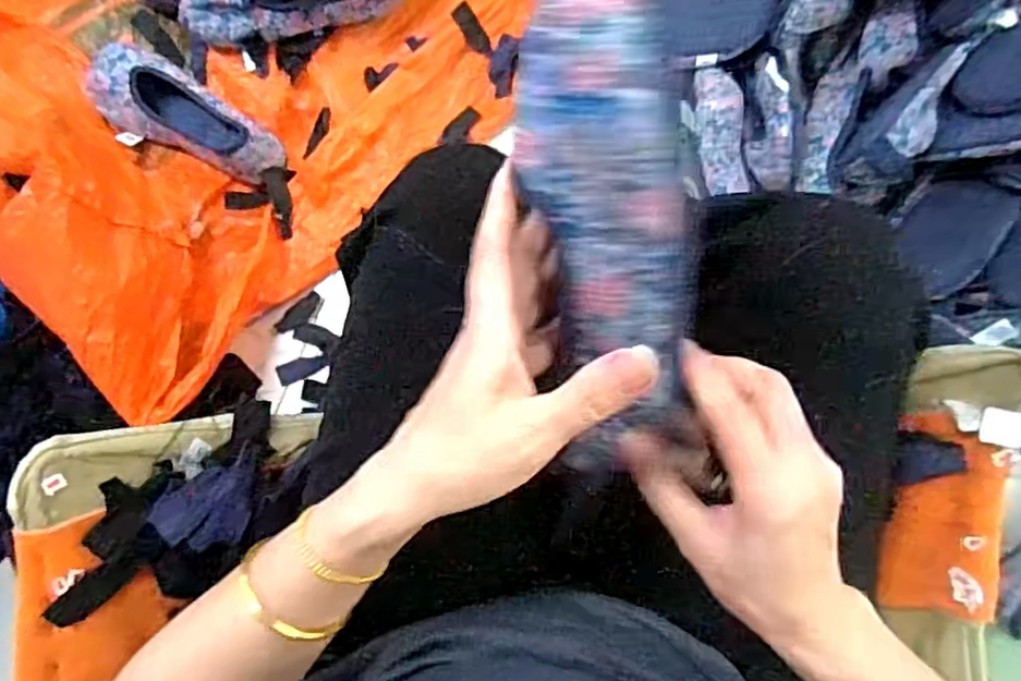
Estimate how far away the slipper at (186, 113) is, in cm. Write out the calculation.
Edge pixels: (99, 50), (282, 171)
True size across the line of sight ≈ 25.8 cm
Size in the image = sqrt((282 - 99)^2 + (171 - 50)^2) = 219 px
Focal length ≈ 720 px
Depth = focal length * true size / size in the image = 720 * 25.8 / 219 = 84.8 cm
